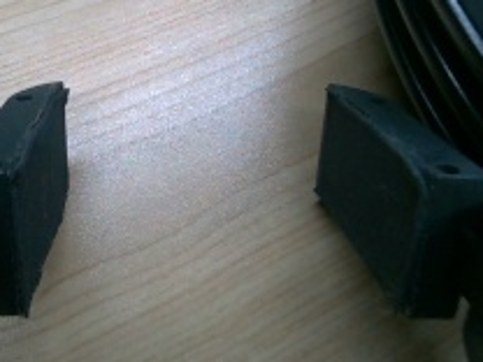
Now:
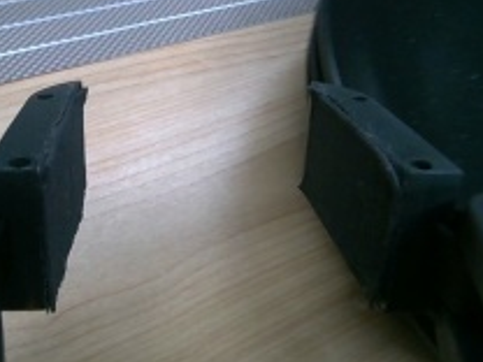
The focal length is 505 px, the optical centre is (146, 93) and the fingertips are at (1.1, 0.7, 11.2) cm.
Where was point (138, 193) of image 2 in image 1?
[148, 126]
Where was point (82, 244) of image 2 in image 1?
[77, 196]
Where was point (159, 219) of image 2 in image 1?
[176, 157]
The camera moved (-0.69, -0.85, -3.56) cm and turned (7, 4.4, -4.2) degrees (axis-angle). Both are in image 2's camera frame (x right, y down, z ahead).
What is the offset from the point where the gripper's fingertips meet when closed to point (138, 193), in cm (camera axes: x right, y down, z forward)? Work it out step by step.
Match in image 1: (148, 126)
Lens distortion: small
Corrected for the turn = (148, 126) rotated by (-7, -4.4, 4.2) degrees = (104, 188)
Shift in x = 104 - 138 = -34 px
Pixels from centre = 104 - 146 = -42 px
Depth = (focal length * move right - pixels from centre * move ahead) / shift = (505 * (-0.69) - (-42) * (-3.56)) / (-34) = (-348.45 - 149.52) / (-34) = -497.97 / (-34) = 14.6 cm
Right of the camera = (x - centre x) * depth / focal length = (138 - 146) * 14.6 / 505 = -0.2 cm
Down from the camera = (y - centre y) * depth / focal length = (193 - 93) * 14.6 / 505 = 2.9 cm
Offset = (right, down, depth) - fingertips = (-0.2, 2.9, 14.6) - (1.1, 0.7, 11.2) = (-1.3, 2.2, 3.4) cm
Between the fingers? no
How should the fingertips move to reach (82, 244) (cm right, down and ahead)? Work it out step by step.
Match in image 1: (77, 196)
Lens distortion: small
Corrected for the turn = (77, 196) rotated by (-7, -4.4, 4.2) degrees = (24, 257)
Shift in x = 24 - 82 = -58 px
Pixels from centre = 24 - 146 = -122 px
Depth = (focal length * move right - pixels from centre * move ahead) / shift = (505 * (-0.69) - (-122) * (-3.56)) / (-58) = (-348.45 - 434.32) / (-58) = -782.77 / (-58) = 13.5 cm
Right of the camera = (x - centre x) * depth / focal length = (82 - 146) * 13.5 / 505 = -1.7 cm
Down from the camera = (y - centre y) * depth / focal length = (244 - 93) * 13.5 / 505 = 4.0 cm
Offset = (right, down, depth) - fingertips = (-1.7, 4.0, 13.5) - (1.1, 0.7, 11.2) = (-2.8, 3.3, 2.3) cm
Between the fingers? no
